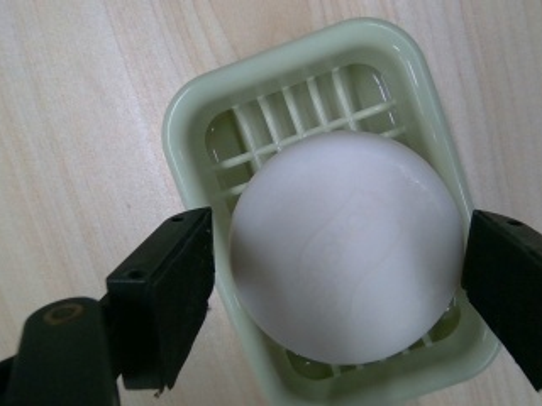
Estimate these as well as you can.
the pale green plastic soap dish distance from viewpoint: 131 millimeters
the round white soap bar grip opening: 53 millimeters
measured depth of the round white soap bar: 94 millimeters
